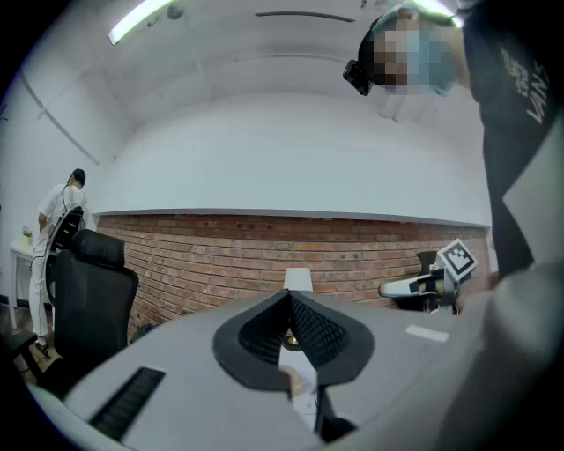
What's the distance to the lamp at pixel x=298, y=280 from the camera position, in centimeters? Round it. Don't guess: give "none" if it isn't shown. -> Its depth is about 57 cm.
